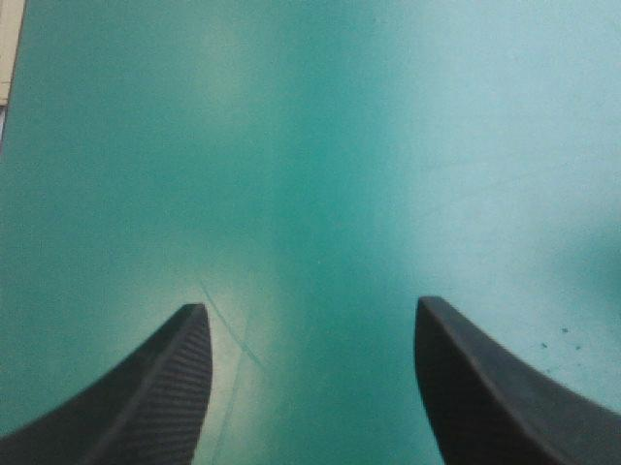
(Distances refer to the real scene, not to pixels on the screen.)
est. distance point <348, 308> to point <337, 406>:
52 millimeters
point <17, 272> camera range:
319 millimeters
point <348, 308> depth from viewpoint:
271 millimeters
